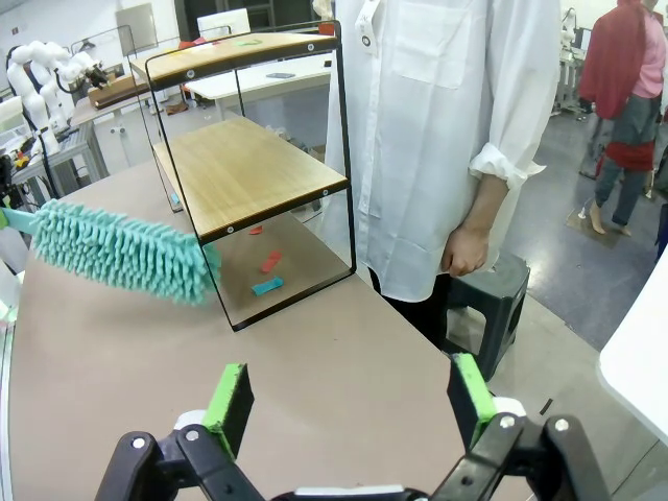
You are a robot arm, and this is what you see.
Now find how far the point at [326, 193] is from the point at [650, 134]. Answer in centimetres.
208.9 centimetres
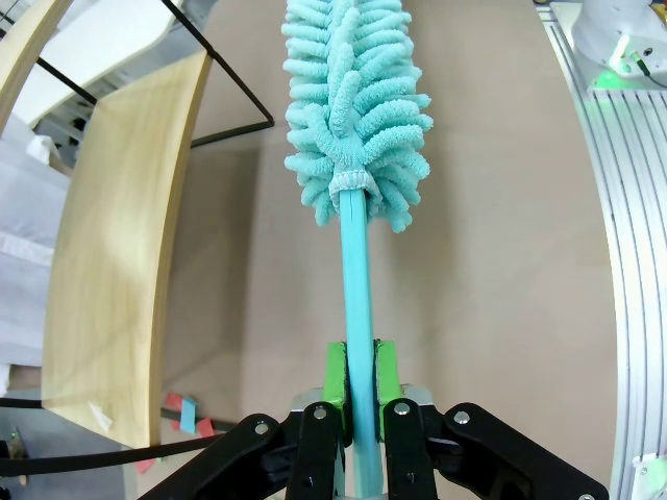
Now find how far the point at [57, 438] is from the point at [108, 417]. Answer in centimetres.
223.2 centimetres
